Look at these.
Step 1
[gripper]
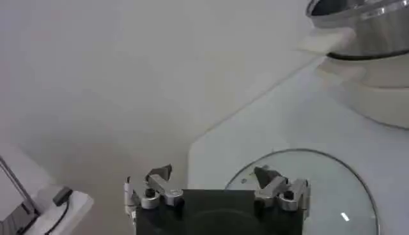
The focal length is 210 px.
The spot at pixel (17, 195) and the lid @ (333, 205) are 1122 mm apart.
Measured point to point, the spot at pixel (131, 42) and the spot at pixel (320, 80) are 551 mm apart.
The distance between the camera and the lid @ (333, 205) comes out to 312 mm.
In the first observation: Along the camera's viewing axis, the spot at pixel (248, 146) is 554 mm out.
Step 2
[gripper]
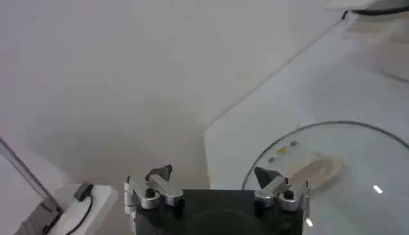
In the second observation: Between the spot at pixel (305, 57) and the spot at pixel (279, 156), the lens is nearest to the spot at pixel (279, 156).
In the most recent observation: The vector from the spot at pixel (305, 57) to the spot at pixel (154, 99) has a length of 490 mm.
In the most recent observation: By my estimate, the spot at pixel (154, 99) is 709 mm from the camera.
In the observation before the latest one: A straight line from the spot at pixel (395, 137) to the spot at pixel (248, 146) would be 292 mm long.
